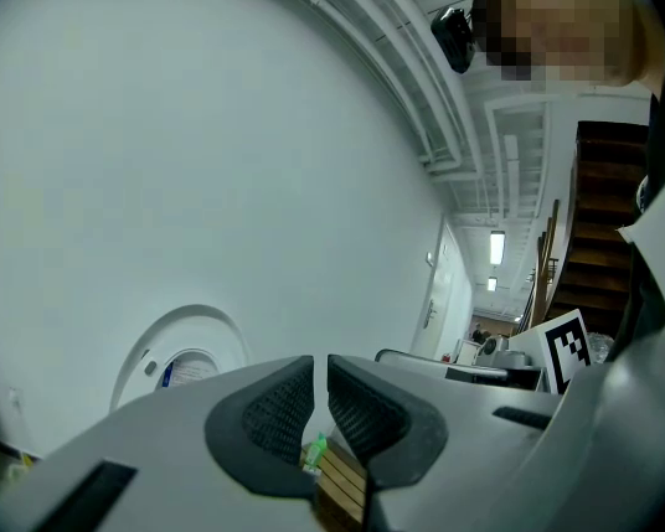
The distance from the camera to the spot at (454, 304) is 2.82 metres.
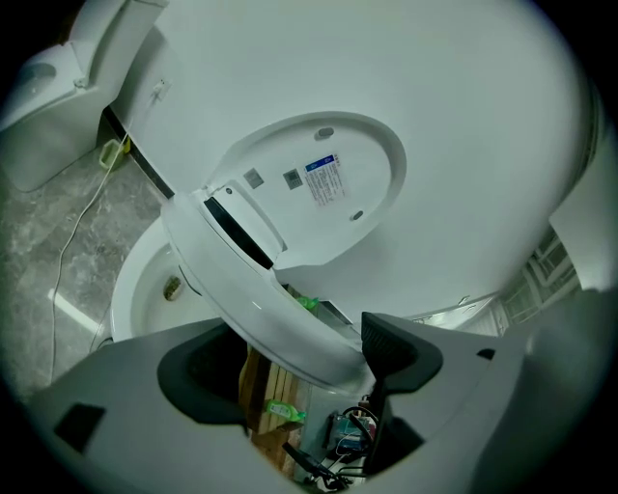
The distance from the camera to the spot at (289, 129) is 0.31 metres.
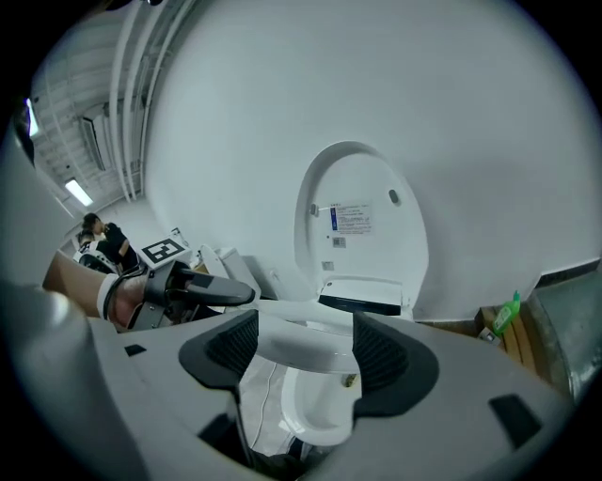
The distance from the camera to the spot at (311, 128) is 0.42 metres.
